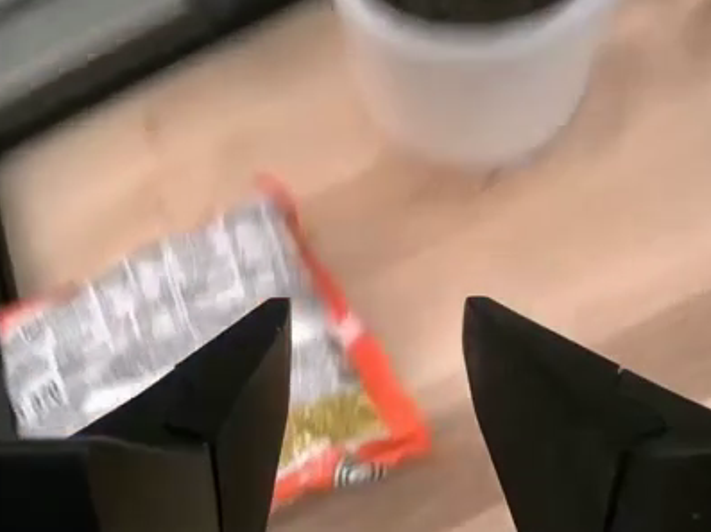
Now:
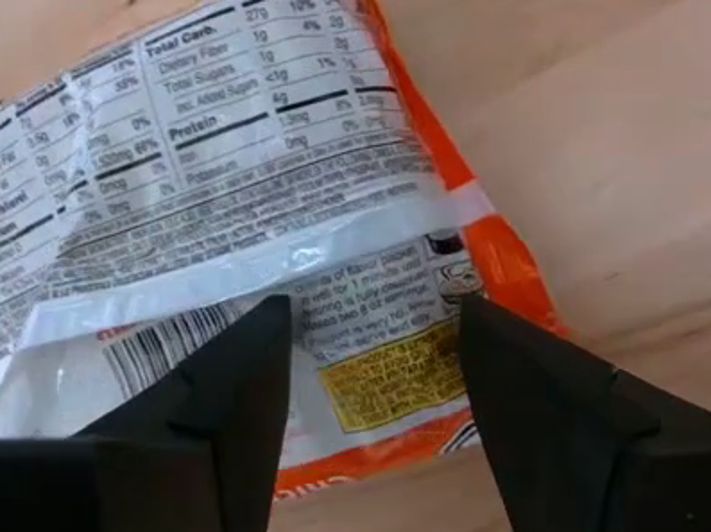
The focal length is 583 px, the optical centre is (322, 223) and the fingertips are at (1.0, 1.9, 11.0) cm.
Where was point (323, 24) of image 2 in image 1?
[270, 233]
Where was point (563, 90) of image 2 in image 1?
[413, 272]
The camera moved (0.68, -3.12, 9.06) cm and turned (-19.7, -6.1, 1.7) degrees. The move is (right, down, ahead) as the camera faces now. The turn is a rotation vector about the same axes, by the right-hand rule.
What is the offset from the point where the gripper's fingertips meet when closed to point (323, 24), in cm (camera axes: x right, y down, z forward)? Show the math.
Match in image 1: (270, 233)
Lens distortion: small
Corrected for the turn = (270, 233) rotated by (19.7, 6.1, -1.7) degrees = (329, 26)
Parallax in x = 329 - 323 = 6 px, too small to triangulate
Depth by eye ≈ 10.8 cm
Right of the camera = (x - centre x) * depth / focal length = (323 - 322) * 10.8 / 583 = 0.0 cm
Down from the camera = (y - centre y) * depth / focal length = (24 - 223) * 10.8 / 583 = -3.7 cm
Offset = (right, down, depth) - fingertips = (0.0, -3.7, 10.8) - (1.0, 1.9, 11.0) = (-1.0, -5.6, -0.2) cm
Between the fingers? no
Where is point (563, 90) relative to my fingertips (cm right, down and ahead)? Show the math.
Match in image 1: (413, 272)
Lens distortion: small
Corrected for the turn = (413, 272) rotated by (19.7, 6.1, -1.7) degrees = (481, 63)
Parallax in x = 481 - 563 = -82 px
Pixels from centre = 481 - 322 = 159 px
Depth = (focal length * move right - pixels from centre * move ahead) / parallax = (583 * 0.68 - 159 * 9.06) / (-82) = (396.44 - 1440.54) / (-82) = -1044.1 / (-82) = 12.7 cm
Right of the camera = (x - centre x) * depth / focal length = (563 - 322) * 12.7 / 583 = 5.2 cm
Down from the camera = (y - centre y) * depth / focal length = (90 - 223) * 12.7 / 583 = -2.9 cm
Offset = (right, down, depth) - fingertips = (5.2, -2.9, 12.7) - (1.0, 1.9, 11.0) = (4.2, -4.8, 1.7) cm
Between the fingers? no
